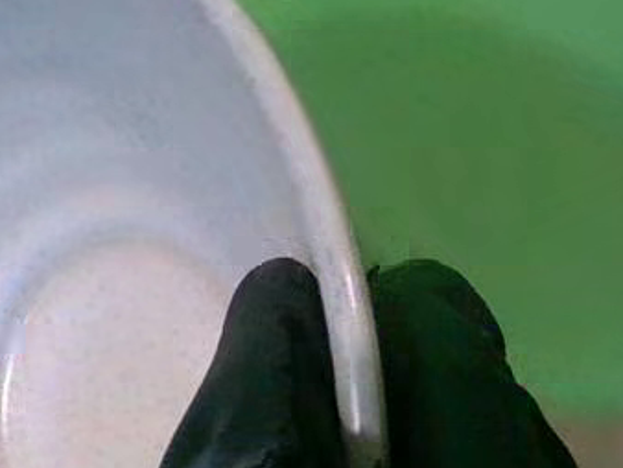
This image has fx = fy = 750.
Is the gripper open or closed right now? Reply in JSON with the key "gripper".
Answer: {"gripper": "closed"}
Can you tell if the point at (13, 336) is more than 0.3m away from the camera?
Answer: no
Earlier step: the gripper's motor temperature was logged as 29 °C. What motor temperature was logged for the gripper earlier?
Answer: The gripper's motor temperature was logged as 29 °C.
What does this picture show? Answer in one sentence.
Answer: Two dark gripper fingers sit on either side of the rim of a pale, round dish, with a green surface behind it.
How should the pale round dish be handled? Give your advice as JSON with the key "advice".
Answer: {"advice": "Hold it firmly by the rim, keep it level, and move it slowly so it does not tip or slip."}
